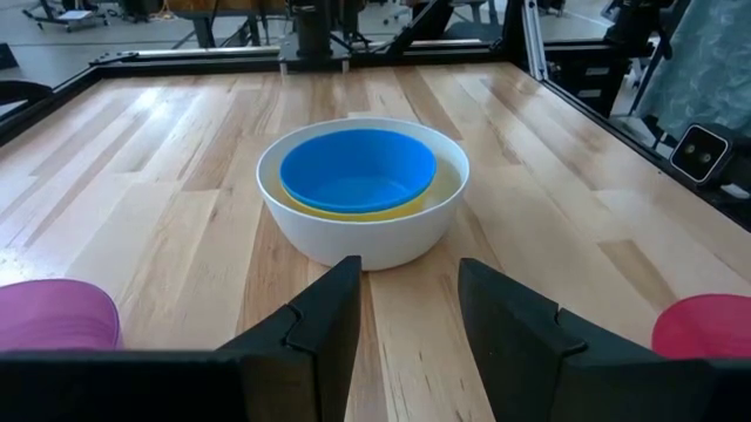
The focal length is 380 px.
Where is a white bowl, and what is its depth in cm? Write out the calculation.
Pixel: (390, 242)
Opposite edges: (257, 180), (457, 204)
Size in pixels = √((457 - 257)² + (204 - 180)²) = 201 px
Real size ≈ 14.4 cm
Distance from the camera = focal length · real size / size in pixels = 380 · 14.4 / 201 = 27.2 cm
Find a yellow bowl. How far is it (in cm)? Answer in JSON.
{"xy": [411, 206], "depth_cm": 26.2}
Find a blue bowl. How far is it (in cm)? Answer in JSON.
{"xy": [358, 170], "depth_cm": 36.2}
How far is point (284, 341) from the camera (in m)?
0.061
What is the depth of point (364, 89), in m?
0.609
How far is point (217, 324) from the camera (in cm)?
24.7
